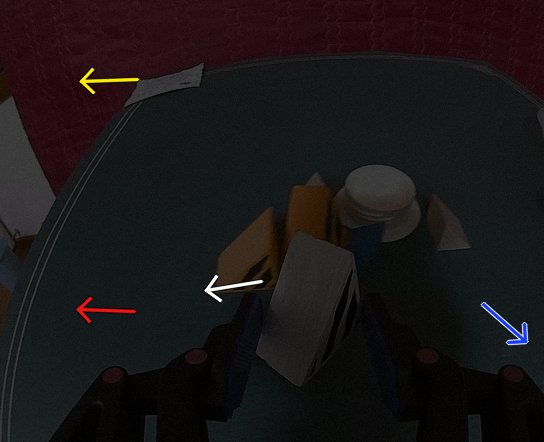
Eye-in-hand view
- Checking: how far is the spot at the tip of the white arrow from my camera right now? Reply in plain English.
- Looks like 184 millimetres.
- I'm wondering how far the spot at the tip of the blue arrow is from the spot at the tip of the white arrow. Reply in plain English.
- About 206 millimetres, straight-line.
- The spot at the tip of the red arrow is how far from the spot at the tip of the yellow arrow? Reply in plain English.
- My estimate is 601 millimetres.
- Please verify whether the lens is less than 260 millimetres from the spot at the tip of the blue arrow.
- yes
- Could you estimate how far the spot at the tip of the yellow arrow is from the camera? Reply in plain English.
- 528 millimetres from the camera.
